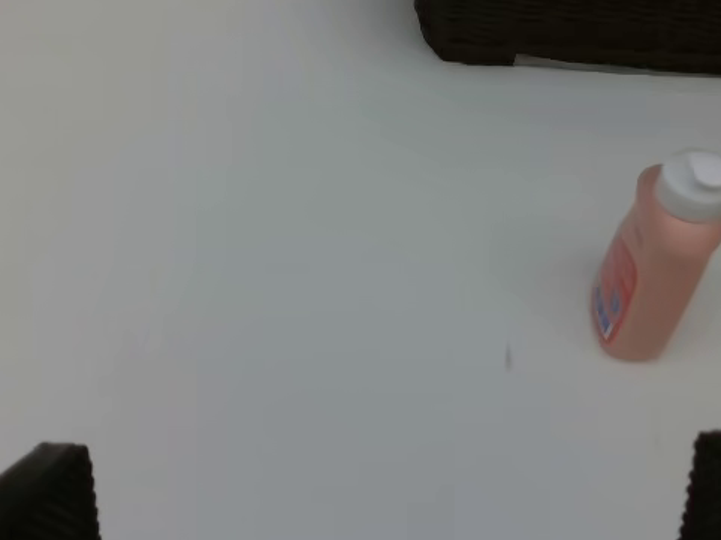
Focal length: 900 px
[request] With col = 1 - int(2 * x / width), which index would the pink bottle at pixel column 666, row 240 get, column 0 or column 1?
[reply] Column 0
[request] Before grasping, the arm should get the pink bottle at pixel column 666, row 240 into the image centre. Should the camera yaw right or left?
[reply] Right
